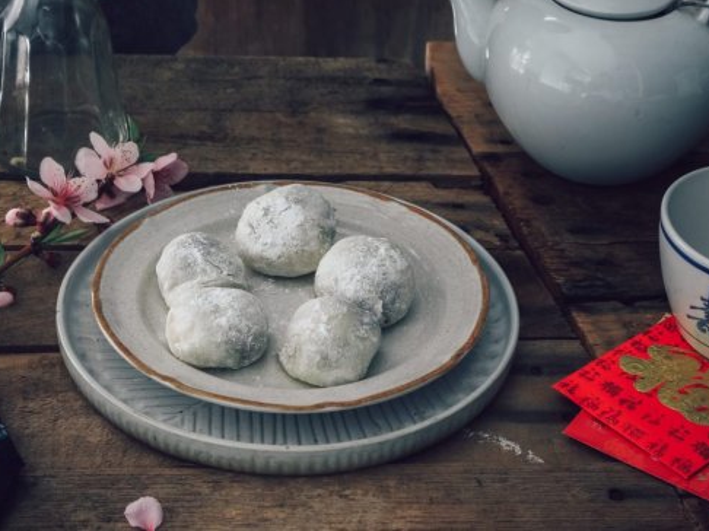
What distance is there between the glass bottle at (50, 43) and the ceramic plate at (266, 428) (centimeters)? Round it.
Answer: About 30 cm apart.
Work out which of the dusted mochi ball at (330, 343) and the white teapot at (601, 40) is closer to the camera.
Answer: The dusted mochi ball sits closer.
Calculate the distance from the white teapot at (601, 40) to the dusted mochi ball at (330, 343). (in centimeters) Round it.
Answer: roughly 28 cm
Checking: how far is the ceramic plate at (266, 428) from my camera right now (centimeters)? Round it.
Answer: 85 cm.
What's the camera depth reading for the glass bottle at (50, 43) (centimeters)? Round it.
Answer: Maybe 104 cm.
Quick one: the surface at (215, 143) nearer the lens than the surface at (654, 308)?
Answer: nope
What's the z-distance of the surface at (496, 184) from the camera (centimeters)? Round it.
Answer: Roughly 108 cm from the viewpoint.
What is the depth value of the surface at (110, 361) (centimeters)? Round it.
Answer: I'd say 89 cm.
